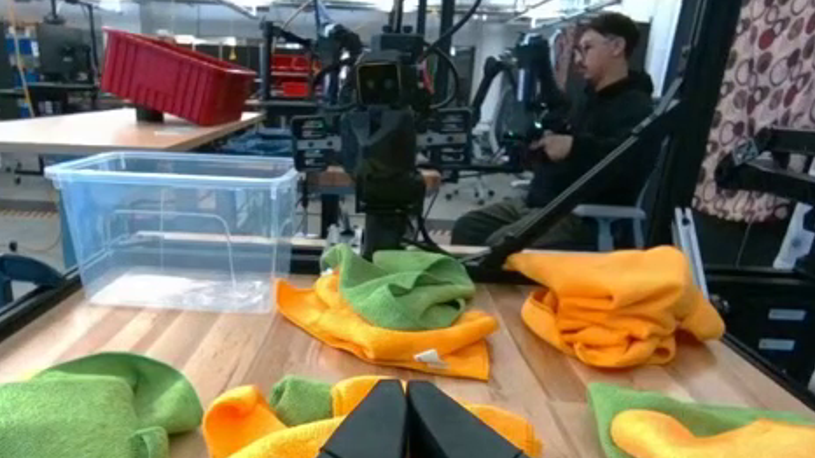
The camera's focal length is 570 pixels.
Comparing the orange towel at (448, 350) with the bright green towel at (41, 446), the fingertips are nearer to the bright green towel.
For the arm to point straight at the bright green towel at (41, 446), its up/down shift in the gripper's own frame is 12.0 cm down.
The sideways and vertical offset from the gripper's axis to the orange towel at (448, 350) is 7.3 cm right and 15.9 cm down.
